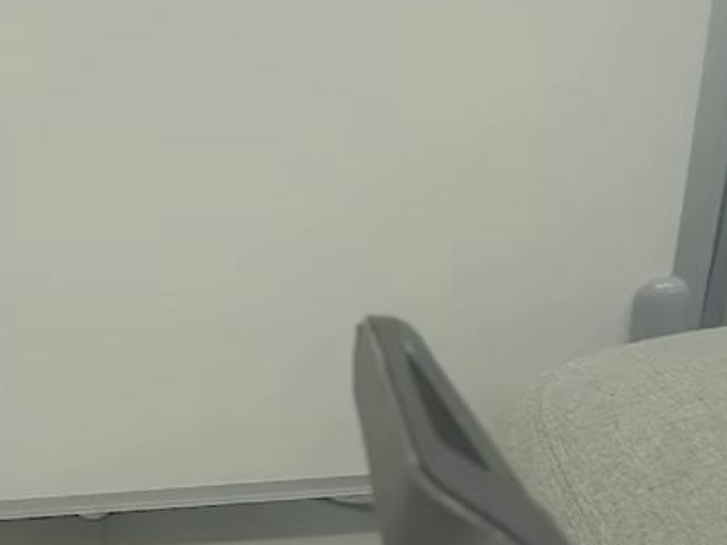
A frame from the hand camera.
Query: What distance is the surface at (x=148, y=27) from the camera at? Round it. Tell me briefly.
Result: In camera coordinates, the surface at (x=148, y=27) has a depth of 55 centimetres.
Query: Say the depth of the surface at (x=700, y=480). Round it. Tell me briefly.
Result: The camera is separated from the surface at (x=700, y=480) by 34 centimetres.
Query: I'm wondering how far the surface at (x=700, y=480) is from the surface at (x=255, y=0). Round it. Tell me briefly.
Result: distance from the surface at (x=255, y=0) to the surface at (x=700, y=480) is roughly 37 centimetres
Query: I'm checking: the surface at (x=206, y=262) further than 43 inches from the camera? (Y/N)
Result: N
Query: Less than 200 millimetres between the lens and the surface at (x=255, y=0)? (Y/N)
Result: N
